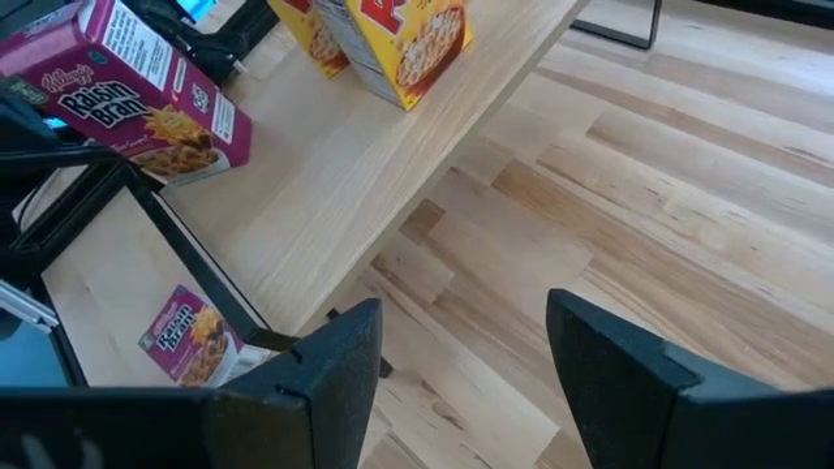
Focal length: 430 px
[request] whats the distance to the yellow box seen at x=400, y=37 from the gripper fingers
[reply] Roughly 195 millimetres.
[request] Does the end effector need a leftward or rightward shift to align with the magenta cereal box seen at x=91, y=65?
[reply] Left.
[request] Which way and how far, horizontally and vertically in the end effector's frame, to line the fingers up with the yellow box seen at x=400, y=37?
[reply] 24 millimetres left, 78 millimetres up.
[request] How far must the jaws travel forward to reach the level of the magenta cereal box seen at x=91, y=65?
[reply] Roughly 153 millimetres.
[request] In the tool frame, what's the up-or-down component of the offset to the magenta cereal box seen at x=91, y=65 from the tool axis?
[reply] 63 millimetres up.
